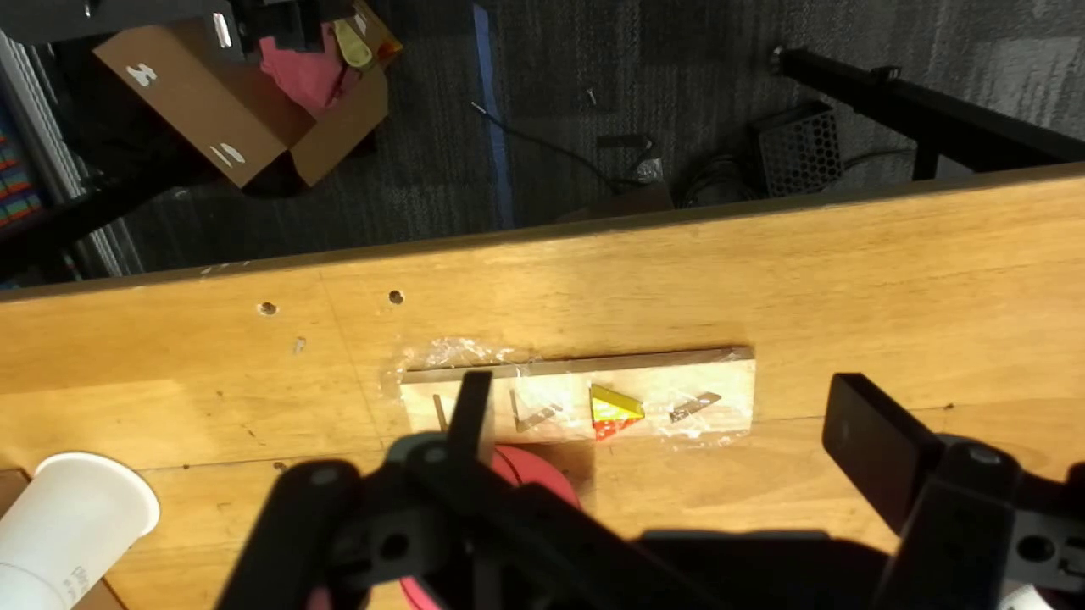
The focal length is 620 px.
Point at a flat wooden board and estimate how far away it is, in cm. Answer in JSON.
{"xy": [729, 381], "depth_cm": 37.3}
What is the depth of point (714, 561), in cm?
9.0
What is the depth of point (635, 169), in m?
1.22
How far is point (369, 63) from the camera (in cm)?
107.8
